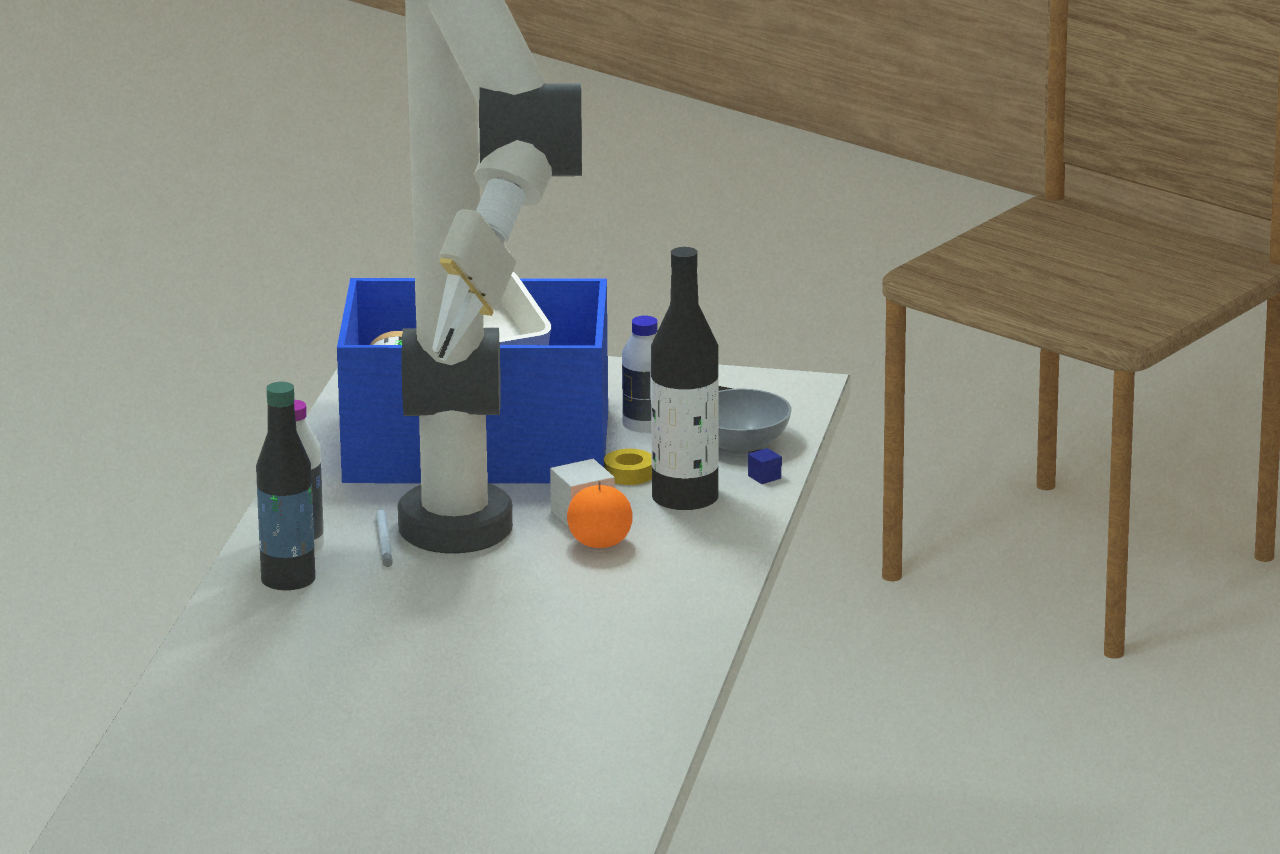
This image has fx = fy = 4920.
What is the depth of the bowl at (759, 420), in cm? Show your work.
True span ≈ 8.4 cm
Edges: (719, 420), (788, 420)
Span in the image = 788 − 719 = 69 px
Distance = focal length × true span ÷ span in the image = 4920 × 8.4 ÷ 69 = 599.0 cm
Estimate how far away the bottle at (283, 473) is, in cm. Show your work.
True span ≈ 23.7 cm
Edges: (280, 382), (288, 589)
Span in the image = √((288 − 280)² + (589 − 382)²) = 207 px
Distance = focal length × true span ÷ span in the image = 4920 × 23.7 ÷ 207 = 563.3 cm
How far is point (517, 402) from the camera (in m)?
5.59
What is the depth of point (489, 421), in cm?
559.9
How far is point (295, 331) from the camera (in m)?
7.78
